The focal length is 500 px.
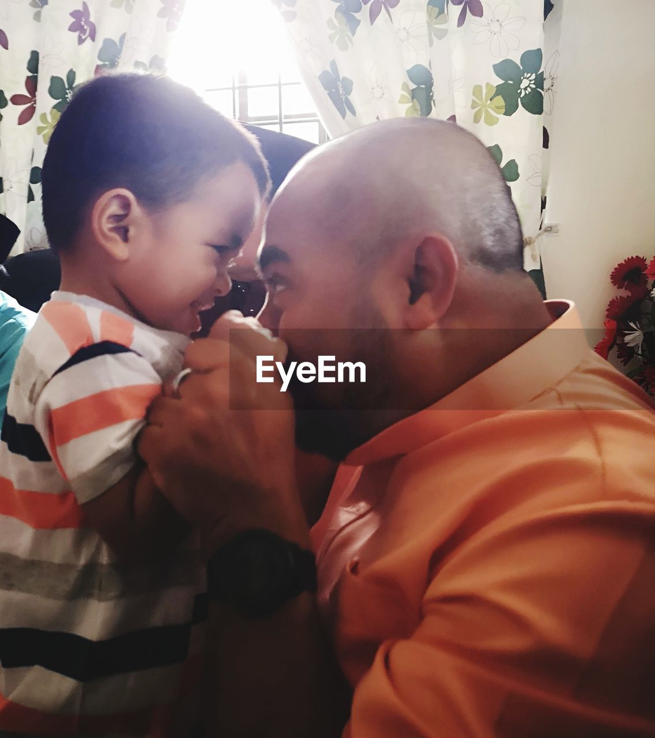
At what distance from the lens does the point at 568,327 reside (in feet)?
1.38

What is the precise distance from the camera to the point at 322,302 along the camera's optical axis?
0.42 m

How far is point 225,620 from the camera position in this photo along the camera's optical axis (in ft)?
1.23

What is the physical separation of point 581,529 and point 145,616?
0.33 metres

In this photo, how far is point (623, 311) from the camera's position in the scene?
51 centimetres

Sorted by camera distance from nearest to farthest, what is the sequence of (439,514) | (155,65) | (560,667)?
(560,667) → (439,514) → (155,65)

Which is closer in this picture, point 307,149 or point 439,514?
point 439,514

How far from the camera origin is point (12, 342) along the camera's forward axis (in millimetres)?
543

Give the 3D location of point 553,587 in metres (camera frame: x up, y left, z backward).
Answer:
(-0.13, -0.13, -0.30)

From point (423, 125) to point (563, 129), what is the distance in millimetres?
259

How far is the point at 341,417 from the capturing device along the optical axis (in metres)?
0.43

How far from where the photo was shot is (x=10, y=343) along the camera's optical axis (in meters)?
0.54

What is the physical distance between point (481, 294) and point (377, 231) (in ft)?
0.32

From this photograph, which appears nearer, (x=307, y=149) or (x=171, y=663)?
(x=171, y=663)

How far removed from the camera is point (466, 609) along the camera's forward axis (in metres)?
0.31

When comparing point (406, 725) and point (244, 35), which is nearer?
point (406, 725)

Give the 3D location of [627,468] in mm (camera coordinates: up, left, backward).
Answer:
(-64, -191, -321)

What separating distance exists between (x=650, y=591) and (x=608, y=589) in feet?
0.08

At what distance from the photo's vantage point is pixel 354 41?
2.56 feet

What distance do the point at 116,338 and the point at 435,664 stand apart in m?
0.33

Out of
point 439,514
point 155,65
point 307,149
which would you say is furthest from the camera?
point 155,65

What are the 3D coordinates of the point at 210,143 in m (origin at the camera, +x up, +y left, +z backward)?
(0.20, 0.11, -0.46)

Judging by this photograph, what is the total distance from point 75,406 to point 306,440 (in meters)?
0.18
